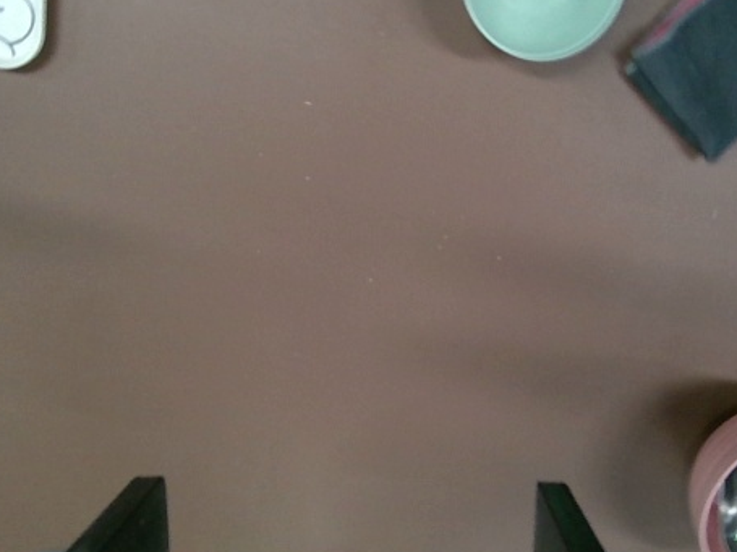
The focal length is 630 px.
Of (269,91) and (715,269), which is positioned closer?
(269,91)

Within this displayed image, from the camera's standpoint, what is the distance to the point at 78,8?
1.660ft

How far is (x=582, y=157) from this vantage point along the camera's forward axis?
0.529 metres

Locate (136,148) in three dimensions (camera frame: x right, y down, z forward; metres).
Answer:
(-0.196, -0.109, 0.538)

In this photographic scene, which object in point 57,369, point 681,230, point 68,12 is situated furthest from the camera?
point 57,369

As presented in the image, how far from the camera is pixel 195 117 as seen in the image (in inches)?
20.83

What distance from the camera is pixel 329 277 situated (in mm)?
568

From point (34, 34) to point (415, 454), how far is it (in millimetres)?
496

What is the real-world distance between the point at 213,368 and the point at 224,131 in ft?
0.722

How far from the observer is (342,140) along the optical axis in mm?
531

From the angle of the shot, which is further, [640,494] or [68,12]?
[640,494]

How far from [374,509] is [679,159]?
44.2cm

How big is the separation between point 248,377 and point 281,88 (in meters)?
0.267

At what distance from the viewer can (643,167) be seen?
1.739 feet

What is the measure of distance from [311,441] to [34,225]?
0.320 m

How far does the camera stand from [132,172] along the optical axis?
1.787ft

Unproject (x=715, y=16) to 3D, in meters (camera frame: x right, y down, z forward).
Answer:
(0.274, -0.205, 0.476)

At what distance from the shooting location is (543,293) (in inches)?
22.31

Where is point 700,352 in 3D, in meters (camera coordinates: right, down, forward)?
(0.315, 0.072, 0.579)

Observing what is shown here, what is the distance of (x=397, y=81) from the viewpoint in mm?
515

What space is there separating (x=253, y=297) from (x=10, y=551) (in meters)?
0.388

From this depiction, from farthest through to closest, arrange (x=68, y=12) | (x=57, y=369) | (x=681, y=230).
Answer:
1. (x=57, y=369)
2. (x=681, y=230)
3. (x=68, y=12)

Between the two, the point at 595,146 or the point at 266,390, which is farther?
the point at 266,390
